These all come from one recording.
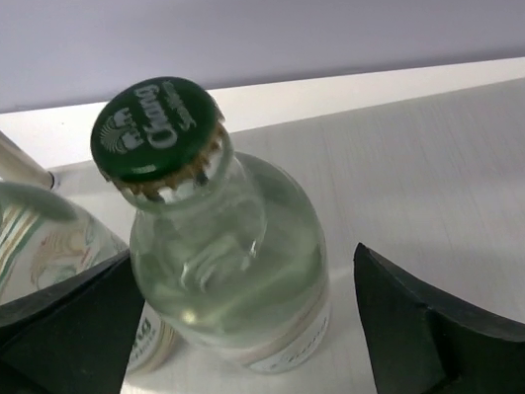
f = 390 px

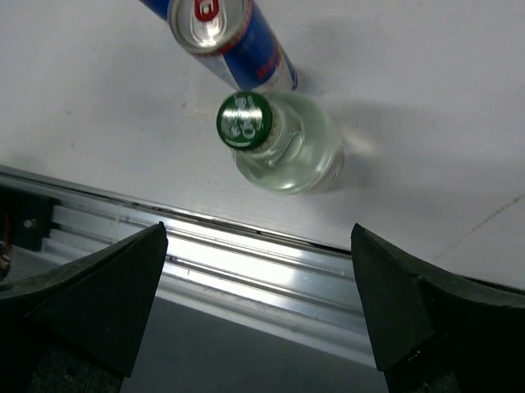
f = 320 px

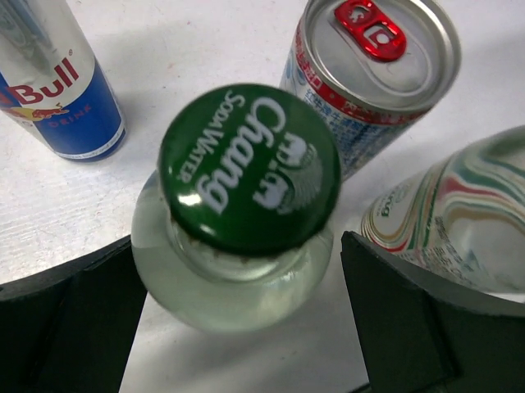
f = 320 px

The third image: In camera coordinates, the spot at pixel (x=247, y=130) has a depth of 7 centimetres.
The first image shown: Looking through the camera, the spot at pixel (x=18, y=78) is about 43 centimetres away.
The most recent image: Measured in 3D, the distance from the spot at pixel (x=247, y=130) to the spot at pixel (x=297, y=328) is 17 centimetres.
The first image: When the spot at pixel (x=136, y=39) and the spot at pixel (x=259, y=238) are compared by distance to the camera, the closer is the spot at pixel (x=259, y=238).
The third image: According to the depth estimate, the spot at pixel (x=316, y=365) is 20 centimetres from the camera.
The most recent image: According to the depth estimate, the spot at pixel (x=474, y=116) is 26 centimetres from the camera.
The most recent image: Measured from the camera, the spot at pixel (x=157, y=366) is 18 centimetres away.
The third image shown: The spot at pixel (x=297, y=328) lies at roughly 20 centimetres from the camera.
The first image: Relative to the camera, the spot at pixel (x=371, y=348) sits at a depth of 12 centimetres.
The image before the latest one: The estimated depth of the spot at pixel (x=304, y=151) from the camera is 17 centimetres.
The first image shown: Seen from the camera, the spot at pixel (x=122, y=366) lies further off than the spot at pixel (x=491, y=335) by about 6 centimetres.
